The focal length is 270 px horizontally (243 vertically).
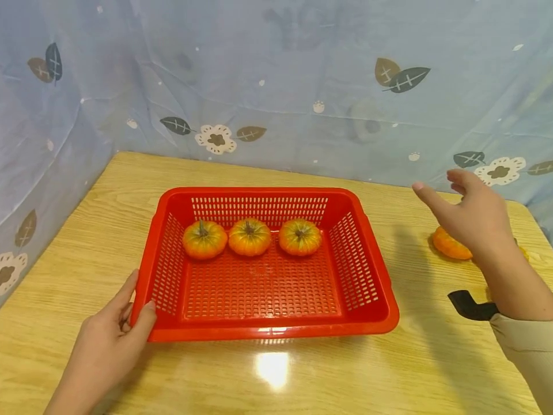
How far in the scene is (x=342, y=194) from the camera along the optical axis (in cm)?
47.7

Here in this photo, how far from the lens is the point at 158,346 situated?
395mm

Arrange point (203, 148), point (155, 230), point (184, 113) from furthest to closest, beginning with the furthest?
point (203, 148) → point (184, 113) → point (155, 230)

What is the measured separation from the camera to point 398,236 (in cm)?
57.5

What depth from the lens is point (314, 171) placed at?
657 millimetres

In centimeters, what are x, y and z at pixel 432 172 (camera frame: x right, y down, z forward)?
(34.6, -8.7, 62.2)

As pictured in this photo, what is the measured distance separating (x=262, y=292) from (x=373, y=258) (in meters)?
0.19

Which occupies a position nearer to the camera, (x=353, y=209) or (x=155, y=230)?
(x=155, y=230)

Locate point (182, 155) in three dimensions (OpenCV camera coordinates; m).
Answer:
(-0.230, -0.141, 0.644)

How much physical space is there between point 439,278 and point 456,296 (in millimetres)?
147

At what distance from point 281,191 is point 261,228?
8.4 centimetres

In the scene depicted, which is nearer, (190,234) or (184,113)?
(190,234)

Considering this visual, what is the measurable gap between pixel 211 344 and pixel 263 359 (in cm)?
8.2

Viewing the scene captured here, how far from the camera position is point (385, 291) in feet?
1.25

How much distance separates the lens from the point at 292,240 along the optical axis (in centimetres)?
47.9

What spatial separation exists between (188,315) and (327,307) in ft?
0.76

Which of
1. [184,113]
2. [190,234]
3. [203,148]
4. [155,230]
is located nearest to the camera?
[155,230]

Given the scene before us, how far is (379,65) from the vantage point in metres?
0.45

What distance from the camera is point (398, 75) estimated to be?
0.46m

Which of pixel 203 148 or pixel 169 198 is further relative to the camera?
pixel 203 148

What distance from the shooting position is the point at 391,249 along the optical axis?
0.55 m

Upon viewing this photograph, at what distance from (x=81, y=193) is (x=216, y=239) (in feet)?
1.05

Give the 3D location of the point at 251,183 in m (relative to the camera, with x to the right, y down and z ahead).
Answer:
(-0.061, -0.062, 0.634)
